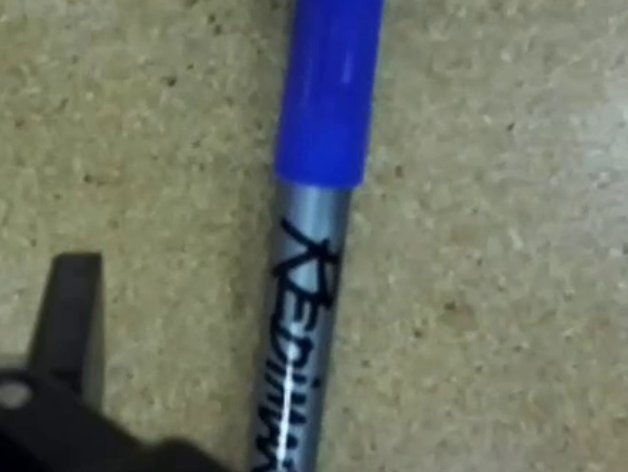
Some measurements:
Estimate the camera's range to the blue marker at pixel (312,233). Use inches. 8.5 in
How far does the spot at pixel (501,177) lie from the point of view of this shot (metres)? 0.238 m
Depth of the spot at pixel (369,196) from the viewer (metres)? 0.232 m
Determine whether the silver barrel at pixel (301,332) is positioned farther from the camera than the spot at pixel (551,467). no
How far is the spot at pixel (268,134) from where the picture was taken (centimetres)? 22.3 cm
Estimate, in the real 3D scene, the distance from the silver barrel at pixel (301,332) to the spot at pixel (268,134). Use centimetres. 4.2 cm
